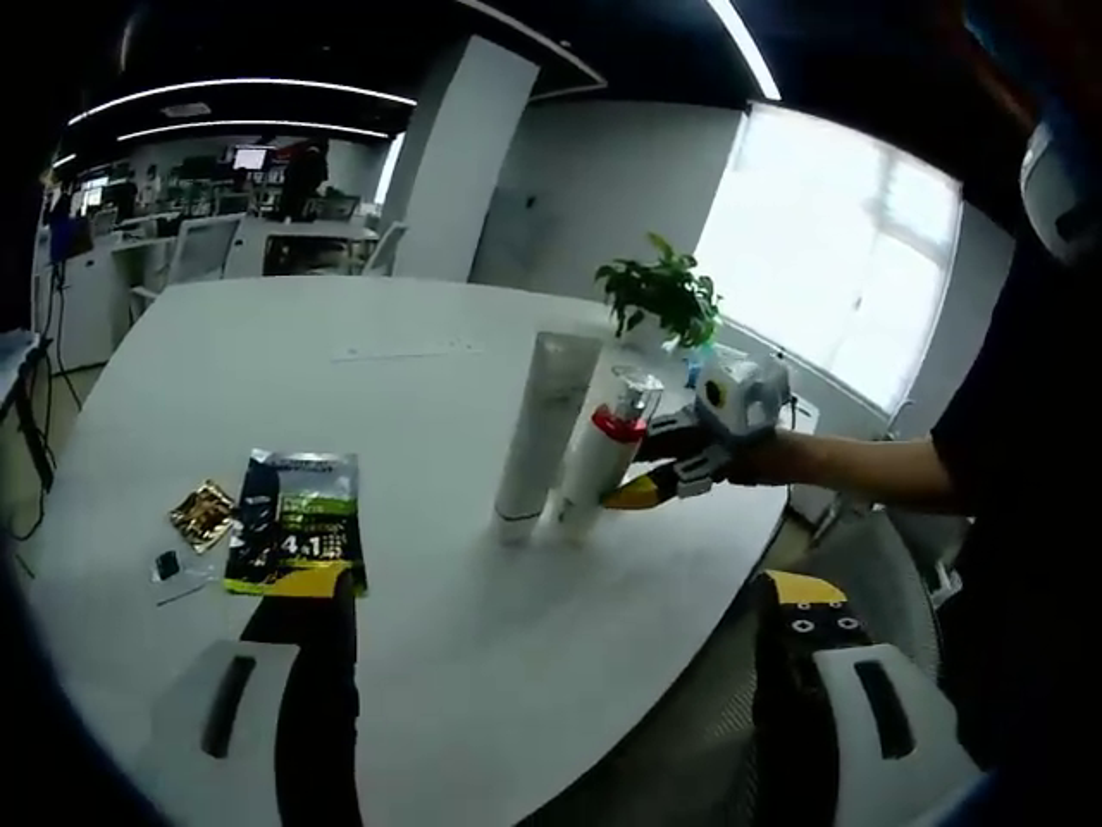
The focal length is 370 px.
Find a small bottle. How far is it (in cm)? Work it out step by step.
Pixel: (603, 455)
Endpoints: (579, 441), (629, 466)
Size in pixels = √((629 - 579)² + (466 - 441)²) = 56 px
Real size ≈ 4.5 cm
Depth = focal length · real size / size in pixels = 370 · 4.5 / 56 = 29.7 cm
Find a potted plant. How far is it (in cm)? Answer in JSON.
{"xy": [660, 300], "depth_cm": 98.9}
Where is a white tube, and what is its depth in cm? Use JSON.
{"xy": [563, 360], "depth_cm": 23.2}
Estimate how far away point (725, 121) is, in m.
1.94
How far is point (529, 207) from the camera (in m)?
3.34
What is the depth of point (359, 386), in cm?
43.9
